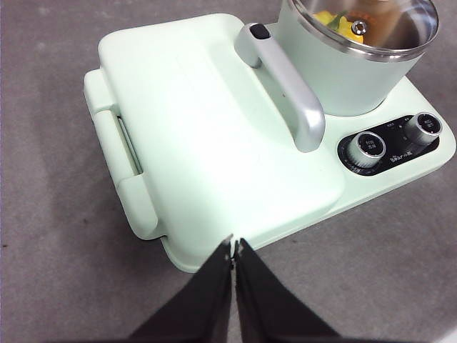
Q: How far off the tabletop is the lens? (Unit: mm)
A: 330
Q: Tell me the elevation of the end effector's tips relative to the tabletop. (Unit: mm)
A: 209
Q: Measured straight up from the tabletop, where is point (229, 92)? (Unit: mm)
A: 92
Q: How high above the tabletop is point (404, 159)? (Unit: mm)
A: 57
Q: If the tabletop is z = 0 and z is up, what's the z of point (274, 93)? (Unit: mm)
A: 99
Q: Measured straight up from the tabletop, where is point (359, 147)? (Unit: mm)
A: 74
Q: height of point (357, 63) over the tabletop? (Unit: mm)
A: 130
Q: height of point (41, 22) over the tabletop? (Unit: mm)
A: 0
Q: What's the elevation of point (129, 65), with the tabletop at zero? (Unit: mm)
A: 89
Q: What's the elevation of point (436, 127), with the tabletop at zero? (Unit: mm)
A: 74
